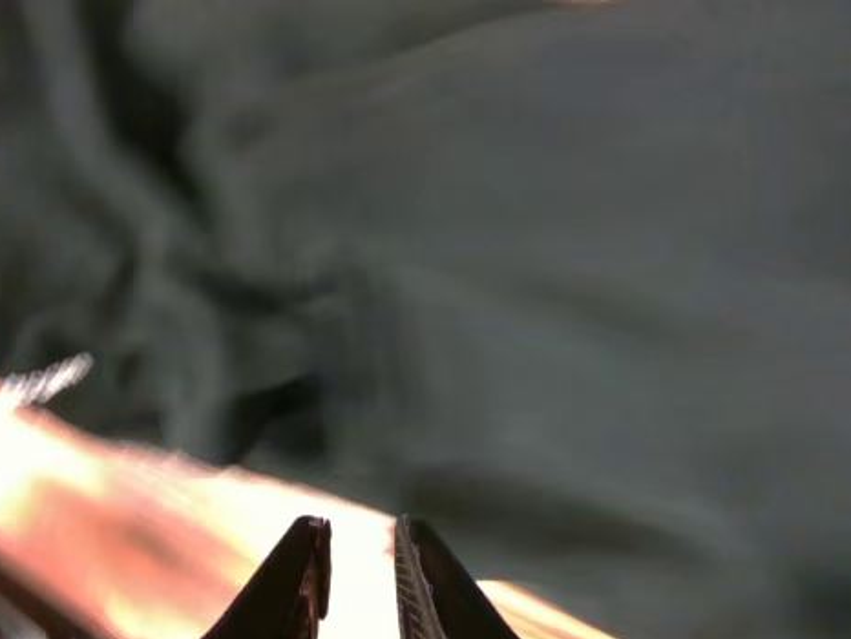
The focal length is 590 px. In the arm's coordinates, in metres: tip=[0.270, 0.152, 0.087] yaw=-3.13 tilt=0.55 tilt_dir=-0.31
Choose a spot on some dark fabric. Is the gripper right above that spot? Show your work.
Dark fabric: pixel (483, 258)
Going straight down, the gripper lands at: (530, 370)
Offset right in the picture ≈ -0.018 m
Offset up in the picture ≈ 0.033 m
Picture right, in the arm's axes = (cos(yaw), sin(yaw)) = (cos(-3.13), sin(-3.13)) = (-1.000, -0.012)
Picture up, in the arm's axes = (-sin(yaw), cos(yaw)) = (0.012, -1.000)
Move = offset right · picture right + offset up · picture up = -0.018 · (-1.000, -0.012) + 0.033 · (0.012, -1.000) = (0.018, -0.033) m
Target = tip + move = (0.270, 0.152) + (0.018, -0.033) = (0.288, 0.119) m
Distance to move = √(0.018² + (-0.033)²) = 0.038 m
Lined up (within 0.02 m)? 0.038 ≥ 0.02, so no
